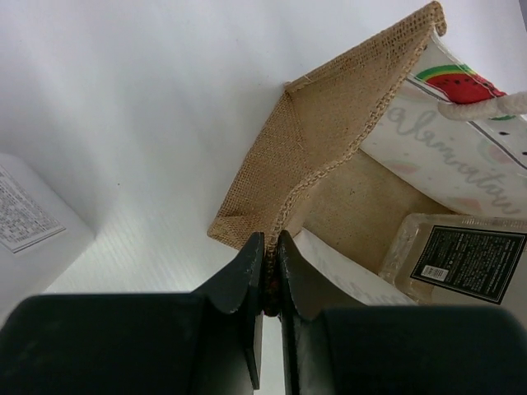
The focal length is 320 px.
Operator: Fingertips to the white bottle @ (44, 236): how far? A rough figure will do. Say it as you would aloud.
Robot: ten centimetres
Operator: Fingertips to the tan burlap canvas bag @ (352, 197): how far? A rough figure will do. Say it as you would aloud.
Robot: fifteen centimetres
